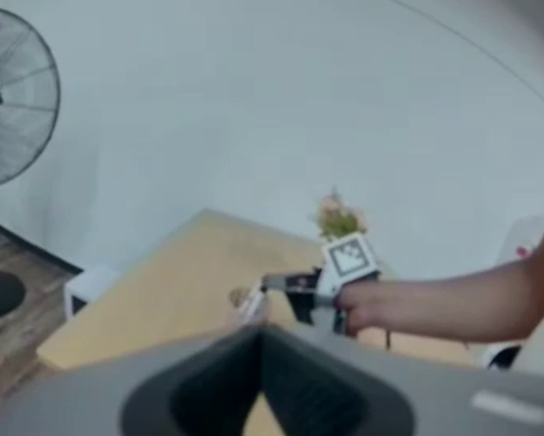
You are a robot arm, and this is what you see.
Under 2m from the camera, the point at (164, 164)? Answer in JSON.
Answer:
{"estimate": true}
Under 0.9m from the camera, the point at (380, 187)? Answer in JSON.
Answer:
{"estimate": false}
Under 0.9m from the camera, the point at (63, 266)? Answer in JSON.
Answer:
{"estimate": false}
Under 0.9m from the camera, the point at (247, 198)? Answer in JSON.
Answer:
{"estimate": false}
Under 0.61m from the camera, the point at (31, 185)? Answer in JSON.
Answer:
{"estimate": false}
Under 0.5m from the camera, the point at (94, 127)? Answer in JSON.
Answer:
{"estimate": false}
